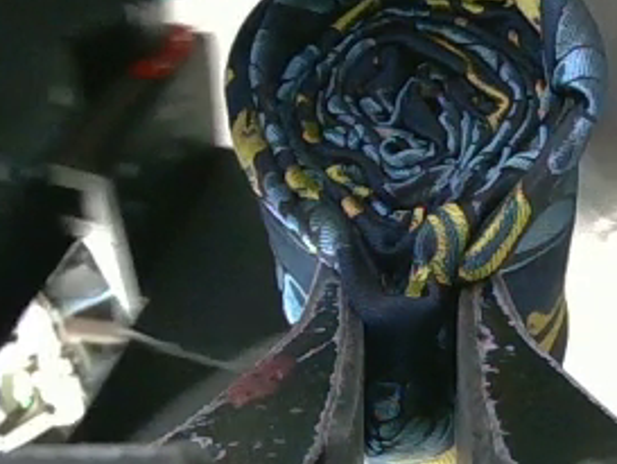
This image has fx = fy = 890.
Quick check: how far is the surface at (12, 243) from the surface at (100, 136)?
Around 1.0 inches, point to point.
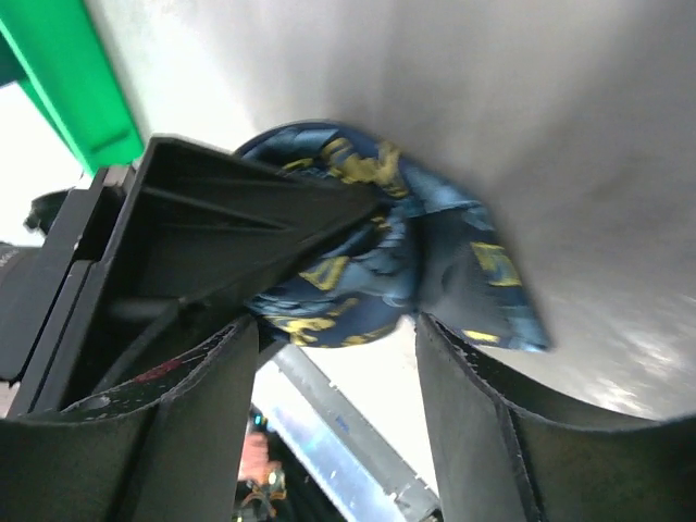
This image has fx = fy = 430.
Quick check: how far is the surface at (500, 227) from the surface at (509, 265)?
Around 0.5 inches, point to point.
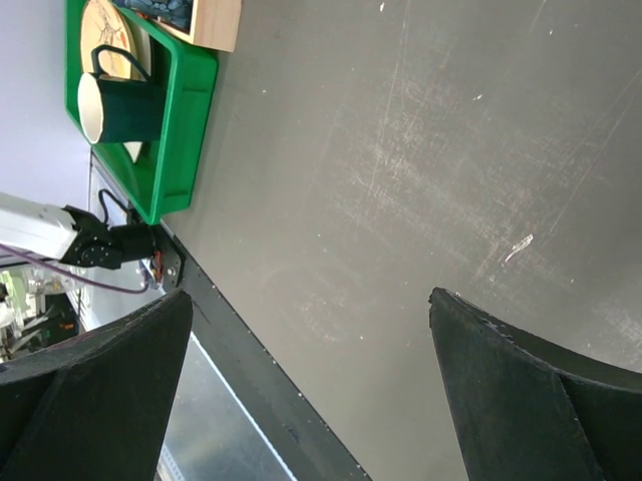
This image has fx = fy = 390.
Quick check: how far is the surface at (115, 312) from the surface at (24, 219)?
Around 17.8 inches, point to point.
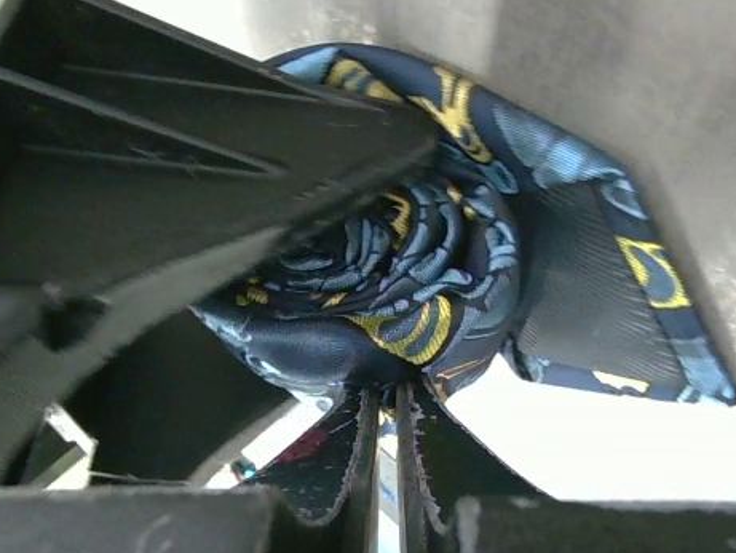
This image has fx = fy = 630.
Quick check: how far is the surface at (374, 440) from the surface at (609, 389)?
Around 2.7 inches, point to point.
